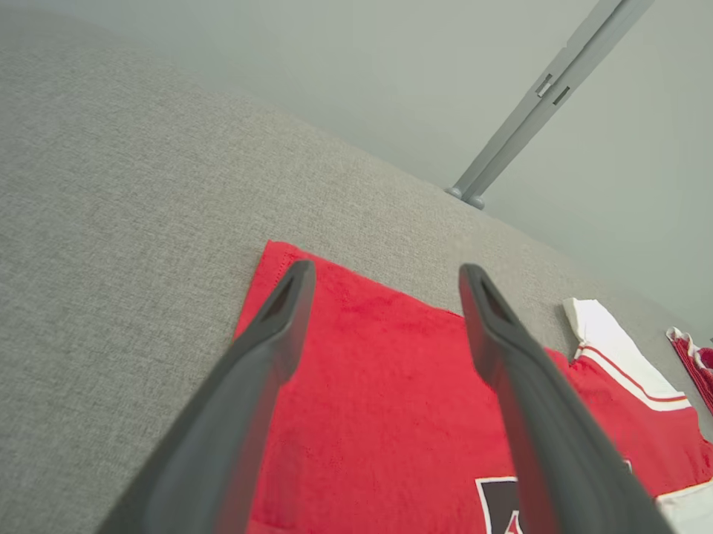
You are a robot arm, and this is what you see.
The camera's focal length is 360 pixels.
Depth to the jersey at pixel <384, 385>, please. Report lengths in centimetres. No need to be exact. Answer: Maybe 20 cm.
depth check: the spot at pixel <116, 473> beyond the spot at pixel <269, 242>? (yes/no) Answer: no
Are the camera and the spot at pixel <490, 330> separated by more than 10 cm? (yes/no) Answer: no
